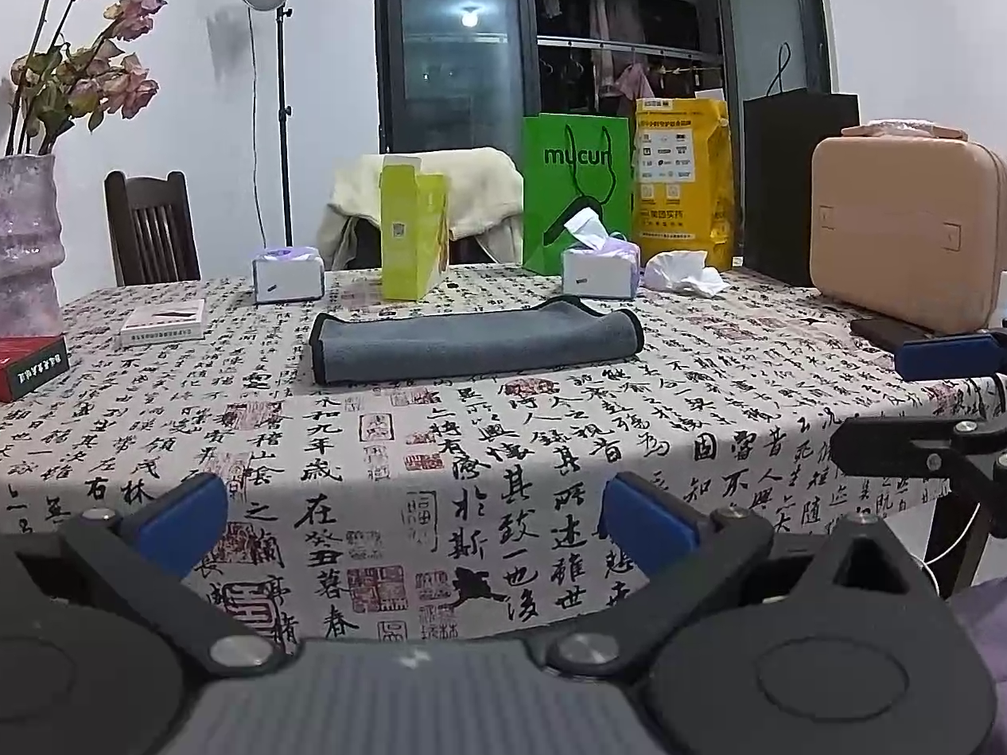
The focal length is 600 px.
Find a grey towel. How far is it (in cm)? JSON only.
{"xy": [555, 334], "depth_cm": 51.4}
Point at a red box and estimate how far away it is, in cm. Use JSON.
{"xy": [3, 370], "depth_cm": 44.7}
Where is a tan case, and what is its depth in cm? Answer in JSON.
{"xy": [913, 233], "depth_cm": 53.4}
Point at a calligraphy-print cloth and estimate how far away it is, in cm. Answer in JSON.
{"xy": [422, 510], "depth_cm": 33.9}
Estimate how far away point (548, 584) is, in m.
0.36
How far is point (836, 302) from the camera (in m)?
0.71
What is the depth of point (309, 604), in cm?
34.7
